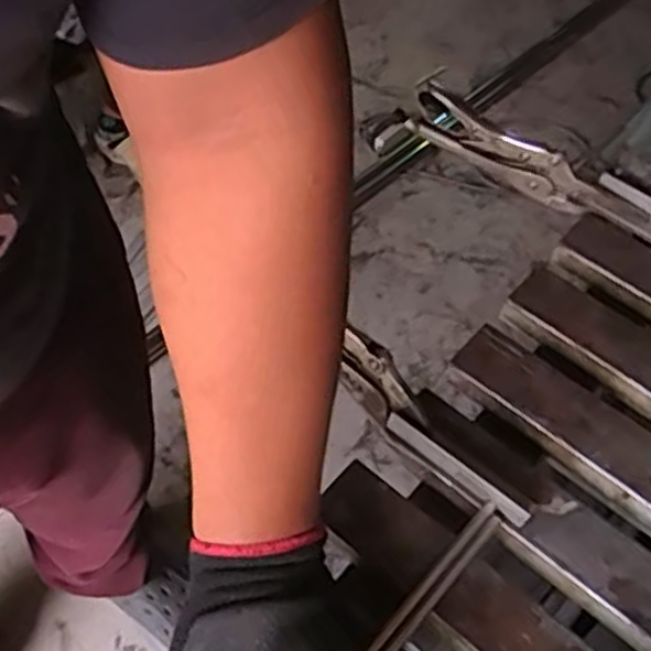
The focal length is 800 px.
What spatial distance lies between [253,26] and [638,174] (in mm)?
483

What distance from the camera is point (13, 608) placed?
124.7 cm

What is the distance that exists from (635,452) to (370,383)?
0.583ft

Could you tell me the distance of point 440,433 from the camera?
525 millimetres

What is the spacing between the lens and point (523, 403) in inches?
21.78

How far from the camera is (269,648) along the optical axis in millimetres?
382

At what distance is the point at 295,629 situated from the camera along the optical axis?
0.395 metres

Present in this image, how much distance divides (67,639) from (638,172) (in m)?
1.067

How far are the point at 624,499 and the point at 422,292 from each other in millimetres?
1184

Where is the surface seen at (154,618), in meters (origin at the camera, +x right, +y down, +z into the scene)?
(-0.271, 0.463, 1.228)

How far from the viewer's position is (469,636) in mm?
464

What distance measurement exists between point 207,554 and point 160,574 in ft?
2.933

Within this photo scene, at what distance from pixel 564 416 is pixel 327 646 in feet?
0.778

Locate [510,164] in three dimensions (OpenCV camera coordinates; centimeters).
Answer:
(14.8, -13.0, 67.1)

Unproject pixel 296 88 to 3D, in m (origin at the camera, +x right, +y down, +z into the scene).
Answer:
(-0.012, -0.090, 0.308)

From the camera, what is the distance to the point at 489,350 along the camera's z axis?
576 millimetres

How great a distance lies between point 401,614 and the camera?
1.487ft

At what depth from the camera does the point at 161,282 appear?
35.9cm
